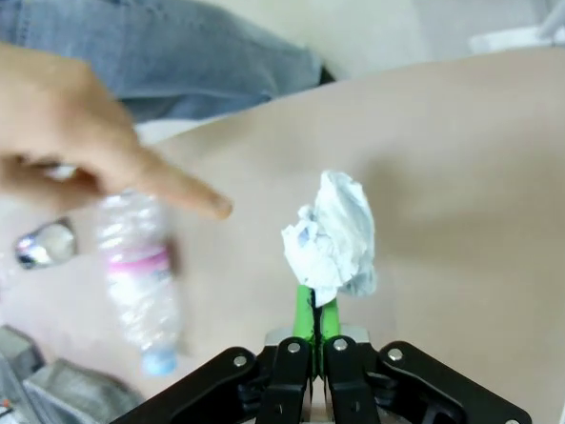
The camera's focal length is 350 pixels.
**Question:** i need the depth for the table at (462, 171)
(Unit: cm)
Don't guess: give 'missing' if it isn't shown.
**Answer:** 17.4 cm.

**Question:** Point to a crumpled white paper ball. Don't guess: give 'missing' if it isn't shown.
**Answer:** (332, 233)

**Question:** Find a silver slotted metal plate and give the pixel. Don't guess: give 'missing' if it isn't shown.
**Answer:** missing

